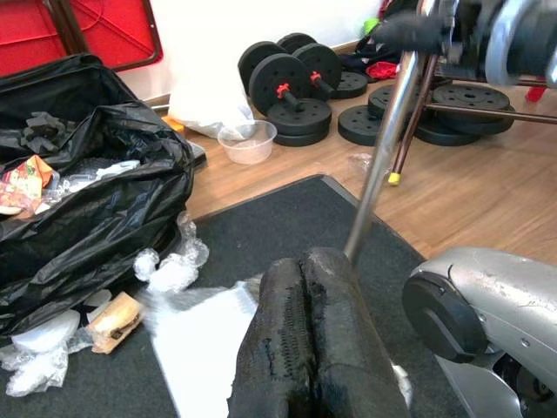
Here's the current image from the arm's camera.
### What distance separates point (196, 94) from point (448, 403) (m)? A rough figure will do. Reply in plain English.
Between point (196, 94) and point (448, 403), the distance is 1.00 m.

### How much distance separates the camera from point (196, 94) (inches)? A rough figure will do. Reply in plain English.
In camera coordinates, point (196, 94) has a depth of 43 in.

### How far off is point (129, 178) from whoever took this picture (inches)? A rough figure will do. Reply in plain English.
From the viewpoint of this photo, point (129, 178) is 25 in away.

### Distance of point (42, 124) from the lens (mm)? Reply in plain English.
Point (42, 124) appears at a camera distance of 724 mm.

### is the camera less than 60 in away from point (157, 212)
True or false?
True.

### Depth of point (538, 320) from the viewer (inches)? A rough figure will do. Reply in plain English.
The distance between the lens and point (538, 320) is 11 in.

